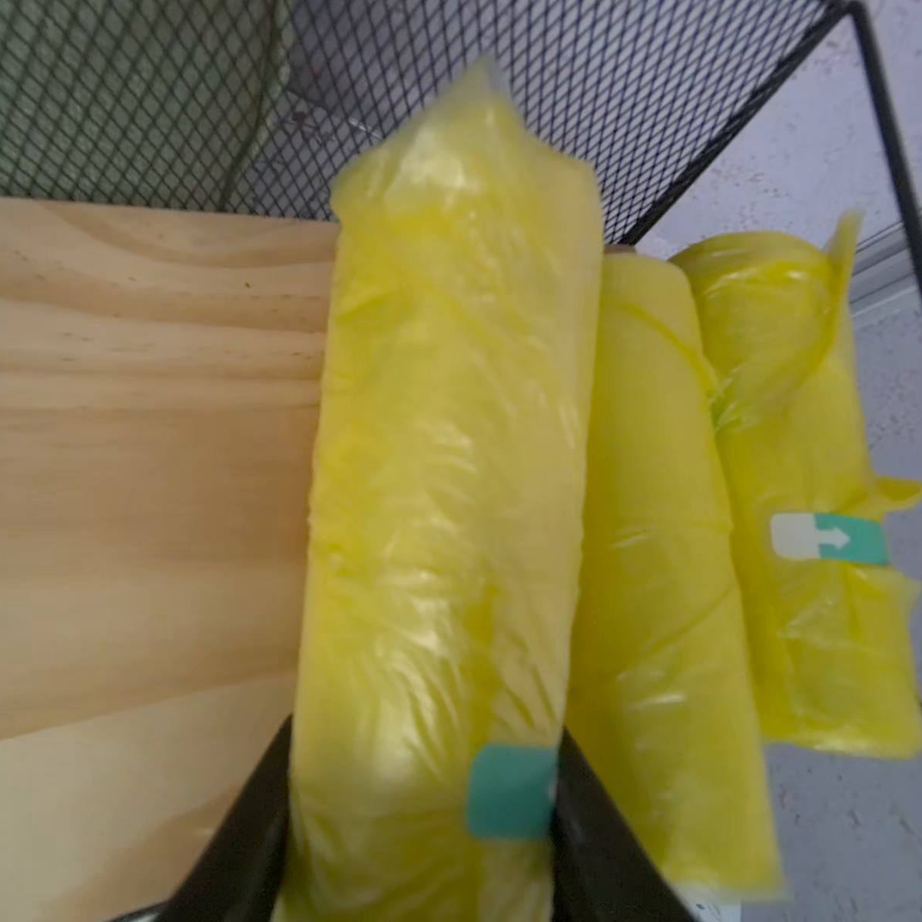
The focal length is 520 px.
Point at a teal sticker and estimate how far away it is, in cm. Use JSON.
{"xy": [828, 541], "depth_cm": 12.4}
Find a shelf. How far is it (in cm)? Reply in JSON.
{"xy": [8, 440], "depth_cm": 11.4}
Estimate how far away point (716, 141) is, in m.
0.166
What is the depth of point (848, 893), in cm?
33.8
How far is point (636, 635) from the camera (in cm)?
10.8
